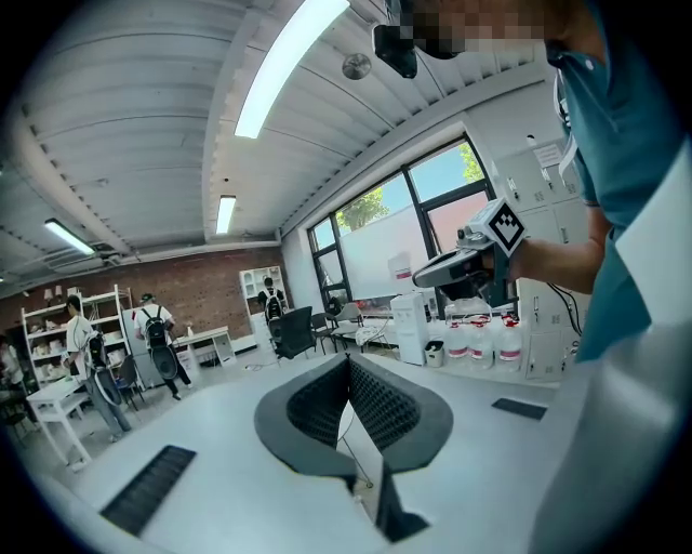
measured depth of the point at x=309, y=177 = 2.59m.
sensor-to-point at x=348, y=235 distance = 3.42m.
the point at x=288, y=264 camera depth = 4.77m.
